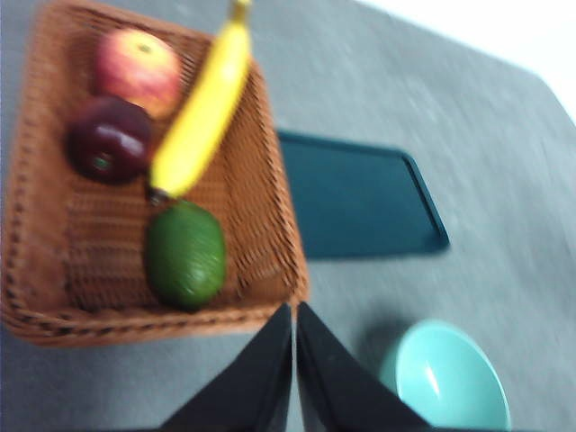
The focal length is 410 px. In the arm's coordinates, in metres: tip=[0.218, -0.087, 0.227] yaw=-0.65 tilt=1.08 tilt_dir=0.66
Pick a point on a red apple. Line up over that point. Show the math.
Red apple: pixel (138, 67)
Going straight down, the gripper lands: below the image
Error right in the image: about -0.081 m
Error up in the image: about 0.241 m
Image right, in the arm's axes = (cos(yaw), sin(yaw)) = (cos(-0.65), sin(-0.65)) = (0.796, -0.605)
Image up, in the arm's axes = (-sin(yaw), cos(yaw)) = (0.605, 0.796)
Move = error right * image right + error up * image up = -0.081 * (0.796, -0.605) + 0.241 * (0.605, 0.796) = (0.081, 0.241) m
Goal = tip + move = (0.218, -0.087) + (0.081, 0.241) = (0.299, 0.154) m
Distance to move = sqrt(0.081^2 + 0.241^2) = 0.254 m
Lined up before moving (within 0.02 m)? 0.254 >= 0.02, so no
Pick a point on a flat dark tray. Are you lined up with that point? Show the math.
Flat dark tray: pixel (360, 199)
Going straight down, the gripper lands: below the image
Error right in the image: about 0.181 m
Error up in the image: about 0.262 m
Image right, in the arm's axes = (cos(yaw), sin(yaw)) = (cos(-0.65), sin(-0.65)) = (0.796, -0.605)
Image up, in the arm's axes = (-sin(yaw), cos(yaw)) = (0.605, 0.796)
Move = error right * image right + error up * image up = 0.181 * (0.796, -0.605) + 0.262 * (0.605, 0.796) = (0.303, 0.099) m
Goal = tip + move = (0.218, -0.087) + (0.303, 0.099) = (0.521, 0.012) m
Distance to move = sqrt(0.303^2 + 0.099^2) = 0.319 m
Lined up (within 0.02 m)? 0.319 >= 0.02, so no
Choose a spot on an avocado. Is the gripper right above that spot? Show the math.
Avocado: pixel (185, 255)
Going straight down, the gripper lands: below the image
Error right in the image: about -0.015 m
Error up in the image: about 0.099 m
Image right, in the arm's axes = (cos(yaw), sin(yaw)) = (cos(-0.65), sin(-0.65)) = (0.796, -0.605)
Image up, in the arm's axes = (-sin(yaw), cos(yaw)) = (0.605, 0.796)
Move = error right * image right + error up * image up = -0.015 * (0.796, -0.605) + 0.099 * (0.605, 0.796) = (0.048, 0.088) m
Goal = tip + move = (0.218, -0.087) + (0.048, 0.088) = (0.266, 0.001) m
Distance to move = sqrt(0.048^2 + 0.088^2) = 0.100 m
Lined up (within 0.02 m)? 0.100 >= 0.02, so no
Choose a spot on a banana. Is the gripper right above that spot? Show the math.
Banana: pixel (202, 112)
Going straight down, the gripper lands: below the image
Error right in the image: about -0.024 m
Error up in the image: about 0.239 m
Image right, in the arm's axes = (cos(yaw), sin(yaw)) = (cos(-0.65), sin(-0.65)) = (0.796, -0.605)
Image up, in the arm's axes = (-sin(yaw), cos(yaw)) = (0.605, 0.796)
Move = error right * image right + error up * image up = -0.024 * (0.796, -0.605) + 0.239 * (0.605, 0.796) = (0.125, 0.205) m
Goal = tip + move = (0.218, -0.087) + (0.125, 0.205) = (0.343, 0.118) m
Distance to move = sqrt(0.125^2 + 0.205^2) = 0.240 m
Lined up (within 0.02 m)? 0.240 >= 0.02, so no
